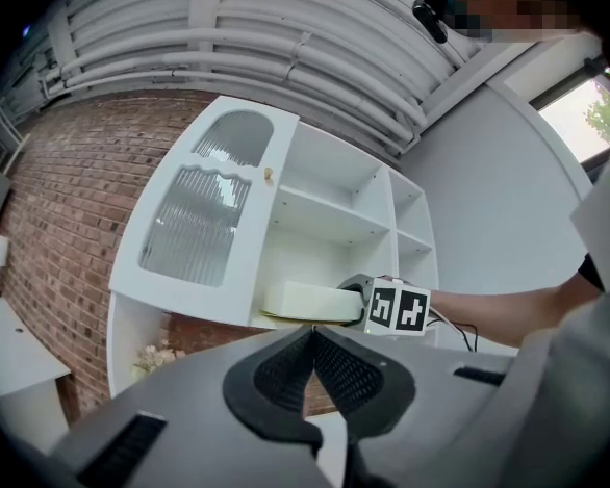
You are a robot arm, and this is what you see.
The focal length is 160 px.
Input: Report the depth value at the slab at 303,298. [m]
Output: Around 0.254 m.
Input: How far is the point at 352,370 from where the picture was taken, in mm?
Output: I'd estimate 64 mm.
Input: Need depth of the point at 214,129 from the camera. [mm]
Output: The camera is 362 mm from the point at 214,129.
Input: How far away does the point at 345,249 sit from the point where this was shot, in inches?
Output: Somewhere near 27.0 in.
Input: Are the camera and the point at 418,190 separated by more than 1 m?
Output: no
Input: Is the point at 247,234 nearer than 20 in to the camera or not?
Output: yes
